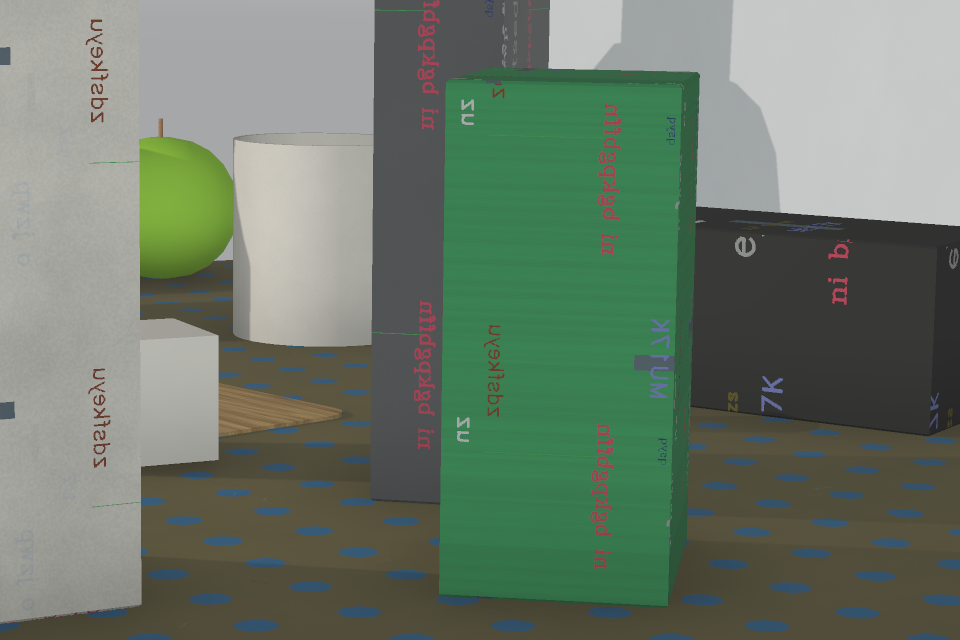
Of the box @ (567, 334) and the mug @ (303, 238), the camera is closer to the box.
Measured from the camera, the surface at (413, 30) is 766 mm away.
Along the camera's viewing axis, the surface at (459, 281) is 659 mm out.
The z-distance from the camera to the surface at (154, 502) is 783 mm.
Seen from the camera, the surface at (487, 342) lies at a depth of 660 mm.
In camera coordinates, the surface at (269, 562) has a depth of 708 mm.
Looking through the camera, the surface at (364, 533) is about 745 mm away.
